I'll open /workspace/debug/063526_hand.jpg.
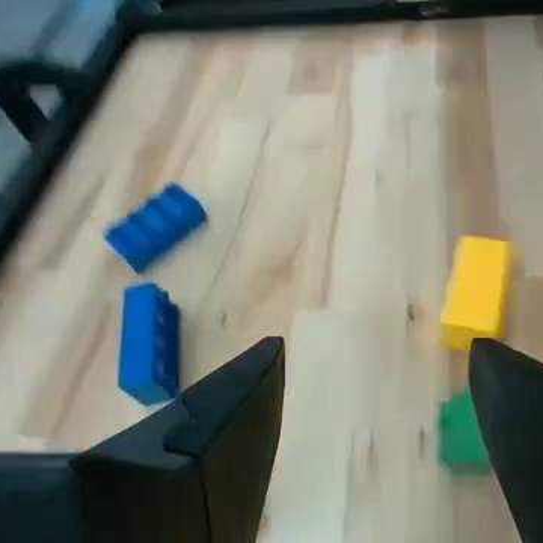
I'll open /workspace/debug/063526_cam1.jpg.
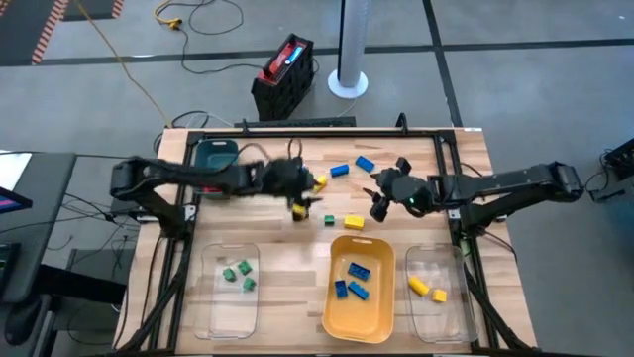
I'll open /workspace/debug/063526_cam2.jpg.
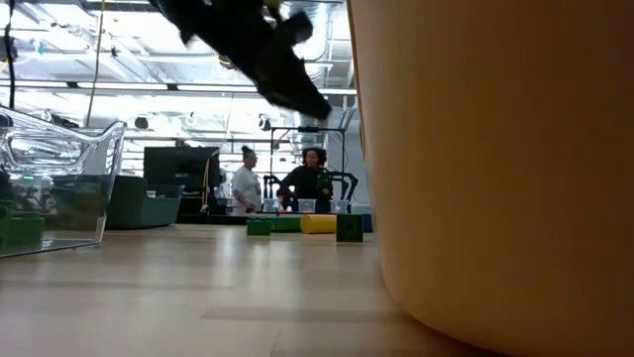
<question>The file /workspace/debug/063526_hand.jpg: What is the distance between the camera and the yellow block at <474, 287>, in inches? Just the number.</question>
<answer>10.4</answer>
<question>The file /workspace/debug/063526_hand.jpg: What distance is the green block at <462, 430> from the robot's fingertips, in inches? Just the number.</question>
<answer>5.4</answer>
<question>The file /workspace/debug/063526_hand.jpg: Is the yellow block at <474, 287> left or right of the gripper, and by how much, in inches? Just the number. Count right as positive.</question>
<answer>2.5</answer>
